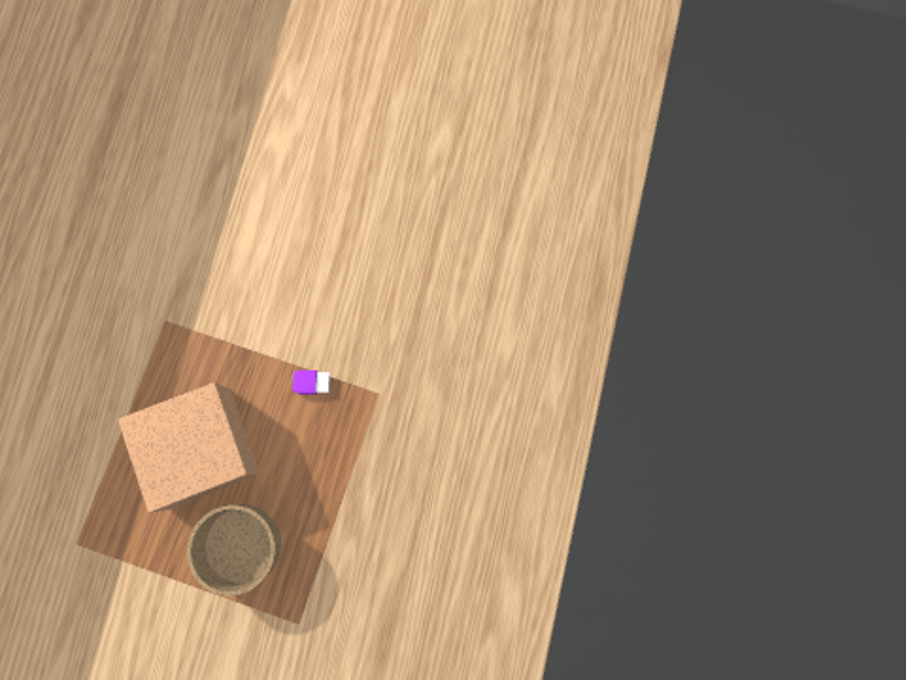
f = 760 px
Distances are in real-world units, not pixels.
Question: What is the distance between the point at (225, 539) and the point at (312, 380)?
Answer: 204 mm

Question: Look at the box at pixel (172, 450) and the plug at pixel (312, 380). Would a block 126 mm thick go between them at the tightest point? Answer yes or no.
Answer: no

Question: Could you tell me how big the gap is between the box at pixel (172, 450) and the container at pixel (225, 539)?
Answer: 21 mm

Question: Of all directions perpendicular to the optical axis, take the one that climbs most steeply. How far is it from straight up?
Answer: 80 degrees

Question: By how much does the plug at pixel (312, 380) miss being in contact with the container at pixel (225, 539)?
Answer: 136 mm

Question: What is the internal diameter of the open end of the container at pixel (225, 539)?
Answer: 85 mm

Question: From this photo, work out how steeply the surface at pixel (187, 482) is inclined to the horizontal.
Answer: 1 degree

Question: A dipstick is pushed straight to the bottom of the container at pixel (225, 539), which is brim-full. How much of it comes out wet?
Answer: 52 mm

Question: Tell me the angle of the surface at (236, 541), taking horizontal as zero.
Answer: 0 degrees

